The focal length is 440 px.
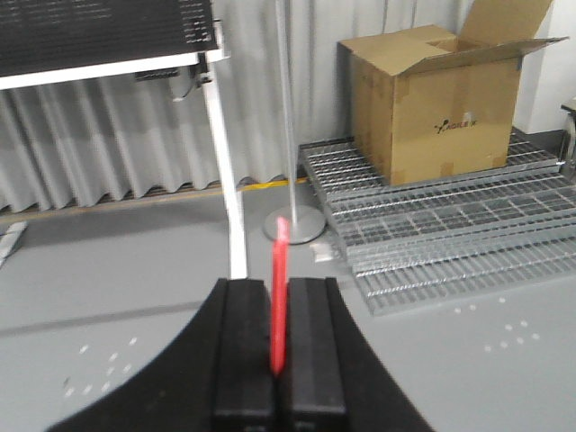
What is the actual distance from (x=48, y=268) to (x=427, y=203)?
62.01 inches

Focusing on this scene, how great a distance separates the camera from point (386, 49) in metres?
1.807

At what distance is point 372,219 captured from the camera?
166.9 cm

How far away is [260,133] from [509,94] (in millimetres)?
1074

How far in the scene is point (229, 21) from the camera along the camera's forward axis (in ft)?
6.282

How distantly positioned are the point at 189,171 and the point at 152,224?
34.2 cm

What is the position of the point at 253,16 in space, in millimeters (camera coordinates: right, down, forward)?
(-108, -772, 1917)

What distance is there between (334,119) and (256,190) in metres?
0.551

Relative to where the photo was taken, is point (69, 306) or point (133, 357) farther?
point (69, 306)

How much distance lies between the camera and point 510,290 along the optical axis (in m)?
1.522

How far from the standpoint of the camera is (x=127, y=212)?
218.8 centimetres

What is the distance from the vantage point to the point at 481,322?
1.415m

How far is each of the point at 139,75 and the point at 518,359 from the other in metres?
1.371

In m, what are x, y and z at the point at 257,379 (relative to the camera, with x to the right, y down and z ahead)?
(-0.004, 0.039, 0.094)

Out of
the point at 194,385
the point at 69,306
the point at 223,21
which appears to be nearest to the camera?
the point at 194,385

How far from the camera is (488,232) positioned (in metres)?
1.639

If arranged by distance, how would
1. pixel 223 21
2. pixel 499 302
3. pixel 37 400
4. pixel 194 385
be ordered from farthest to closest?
pixel 223 21
pixel 499 302
pixel 37 400
pixel 194 385

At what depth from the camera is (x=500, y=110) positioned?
1.687 m

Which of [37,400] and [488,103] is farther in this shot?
[488,103]

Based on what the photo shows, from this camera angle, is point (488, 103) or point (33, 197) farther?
point (33, 197)

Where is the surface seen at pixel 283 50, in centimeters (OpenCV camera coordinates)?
(1.6, -50.2, 153.7)

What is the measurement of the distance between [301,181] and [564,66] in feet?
4.524

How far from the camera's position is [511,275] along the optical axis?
5.159 ft
